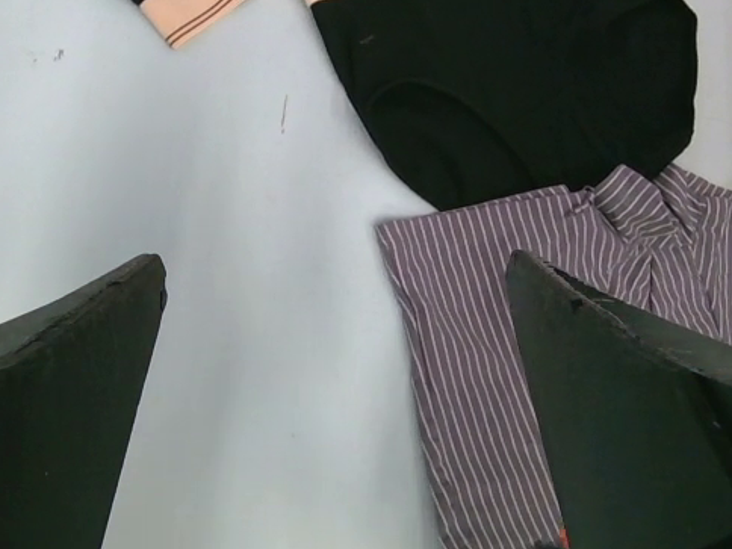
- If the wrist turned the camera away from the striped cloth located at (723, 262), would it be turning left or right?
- Left.
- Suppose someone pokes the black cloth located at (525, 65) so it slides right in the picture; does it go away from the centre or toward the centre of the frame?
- Away from the centre.
